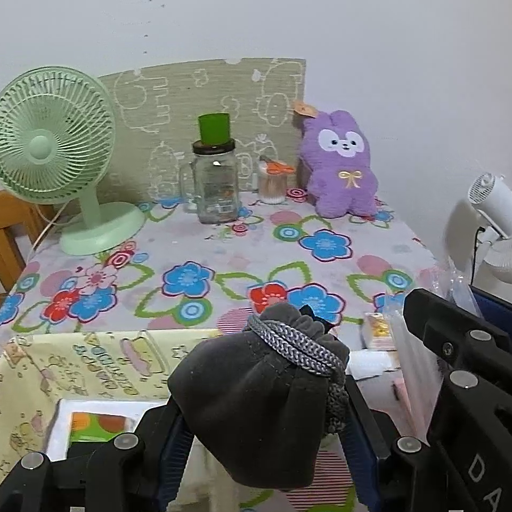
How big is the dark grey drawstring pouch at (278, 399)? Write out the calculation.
True span ≈ 4.6 cm
Endpoints: (221, 335), (320, 445)
Span in pixels = √((320 − 221)² + (445 − 335)²) = 148 px
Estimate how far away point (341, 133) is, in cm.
55.6
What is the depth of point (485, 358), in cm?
6.9
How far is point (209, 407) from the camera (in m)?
0.09
